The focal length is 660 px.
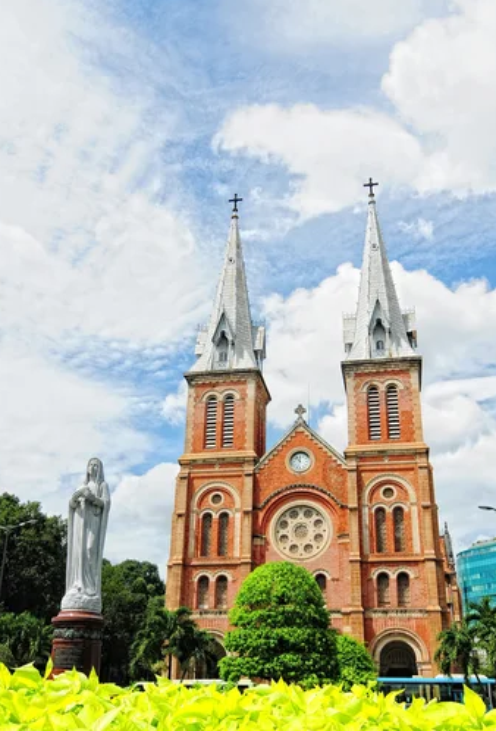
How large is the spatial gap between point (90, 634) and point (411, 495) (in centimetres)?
2453

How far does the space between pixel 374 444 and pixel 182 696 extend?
33226 mm

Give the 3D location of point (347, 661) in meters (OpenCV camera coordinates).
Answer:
(4.22, 12.61, 27.88)

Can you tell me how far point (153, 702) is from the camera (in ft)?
10.1

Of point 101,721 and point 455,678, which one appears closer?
point 101,721

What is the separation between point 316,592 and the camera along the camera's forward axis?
88.8 feet

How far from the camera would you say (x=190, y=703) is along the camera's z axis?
9.42 ft

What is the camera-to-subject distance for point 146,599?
48.2 meters

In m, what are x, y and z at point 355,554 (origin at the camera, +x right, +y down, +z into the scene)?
(5.32, 9.32, 32.44)

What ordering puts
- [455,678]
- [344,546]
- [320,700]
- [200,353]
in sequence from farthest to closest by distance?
[200,353]
[344,546]
[455,678]
[320,700]

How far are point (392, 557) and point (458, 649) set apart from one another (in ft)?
22.4

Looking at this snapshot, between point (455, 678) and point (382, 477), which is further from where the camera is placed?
point (382, 477)

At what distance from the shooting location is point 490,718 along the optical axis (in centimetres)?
284

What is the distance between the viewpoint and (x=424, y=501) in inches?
1305

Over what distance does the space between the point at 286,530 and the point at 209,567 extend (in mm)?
4477

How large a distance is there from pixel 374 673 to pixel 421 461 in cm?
1084

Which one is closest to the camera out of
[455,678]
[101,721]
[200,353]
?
[101,721]

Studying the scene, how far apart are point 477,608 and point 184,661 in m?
12.9

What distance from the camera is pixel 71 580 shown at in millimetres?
12675

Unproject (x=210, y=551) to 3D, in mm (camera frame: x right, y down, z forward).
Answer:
(-1969, 9803, 34736)

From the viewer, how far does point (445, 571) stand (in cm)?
3676

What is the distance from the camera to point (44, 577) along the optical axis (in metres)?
38.9

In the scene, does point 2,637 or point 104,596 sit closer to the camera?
point 2,637
